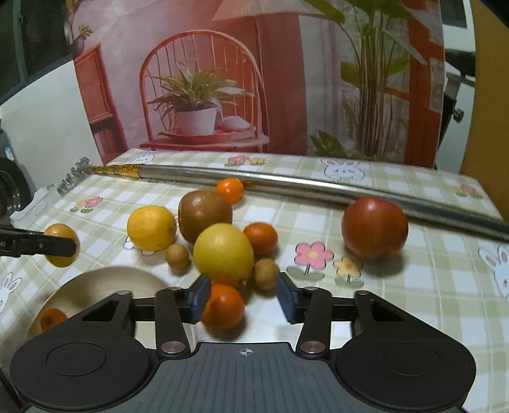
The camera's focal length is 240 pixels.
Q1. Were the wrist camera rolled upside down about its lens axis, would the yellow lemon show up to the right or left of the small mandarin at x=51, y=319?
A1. left

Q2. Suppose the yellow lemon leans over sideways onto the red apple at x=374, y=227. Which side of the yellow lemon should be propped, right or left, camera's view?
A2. right

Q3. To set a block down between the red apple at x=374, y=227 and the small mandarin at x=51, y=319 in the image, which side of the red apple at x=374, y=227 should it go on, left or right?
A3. left

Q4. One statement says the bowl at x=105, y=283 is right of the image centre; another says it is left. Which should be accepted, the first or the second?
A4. the second

